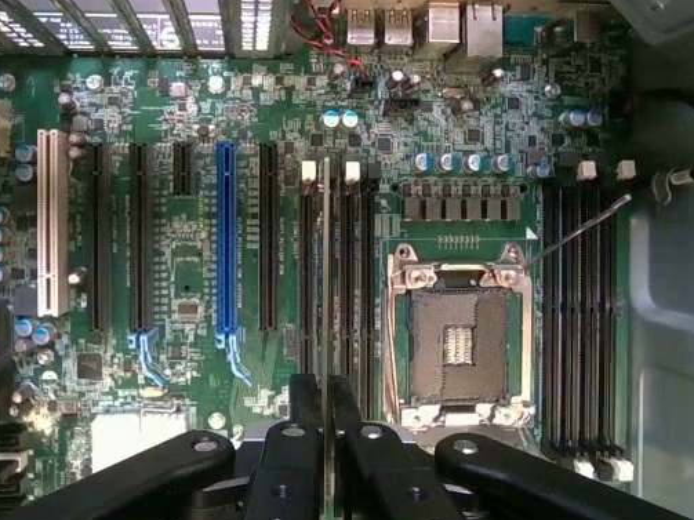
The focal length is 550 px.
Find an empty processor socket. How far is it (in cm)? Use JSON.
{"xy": [457, 335], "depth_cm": 27.2}
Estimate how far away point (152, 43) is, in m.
0.247
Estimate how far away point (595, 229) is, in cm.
27.4
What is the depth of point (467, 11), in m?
0.242
